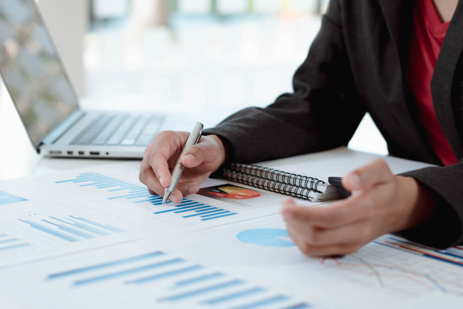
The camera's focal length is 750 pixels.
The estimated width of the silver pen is 1.1cm.
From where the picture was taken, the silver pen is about 75.4cm away.
